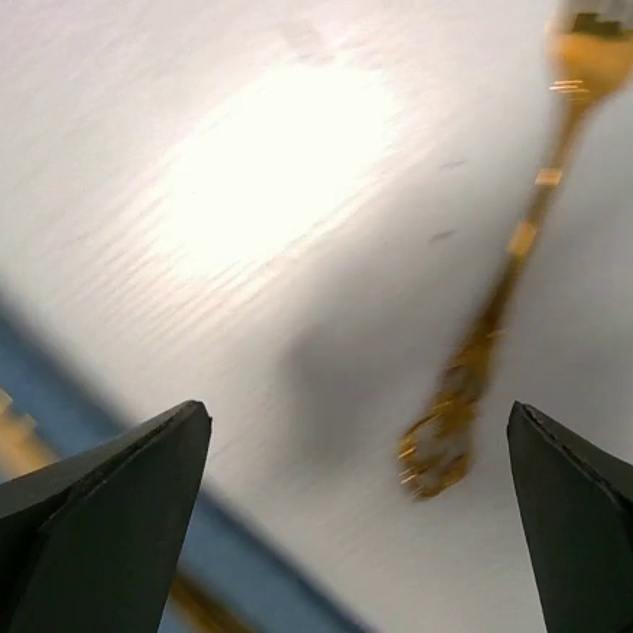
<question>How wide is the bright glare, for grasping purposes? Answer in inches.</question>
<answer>Maybe 1.8 inches.</answer>
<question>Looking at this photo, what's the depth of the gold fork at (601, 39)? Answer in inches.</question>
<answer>Estimated at 6.4 inches.</answer>
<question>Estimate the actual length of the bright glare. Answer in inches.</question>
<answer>That's around 3.5 inches.</answer>
